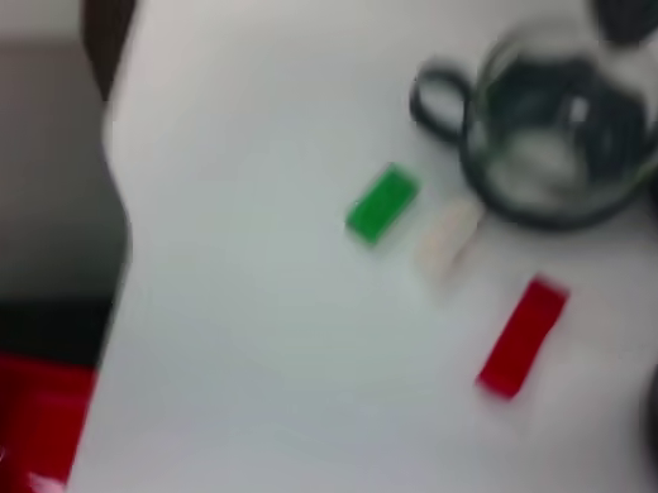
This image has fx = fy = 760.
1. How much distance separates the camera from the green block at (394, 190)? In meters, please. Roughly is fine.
0.33 m.
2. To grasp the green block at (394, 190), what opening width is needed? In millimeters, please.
16 mm.
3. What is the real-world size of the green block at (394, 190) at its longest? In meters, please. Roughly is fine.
0.03 m.
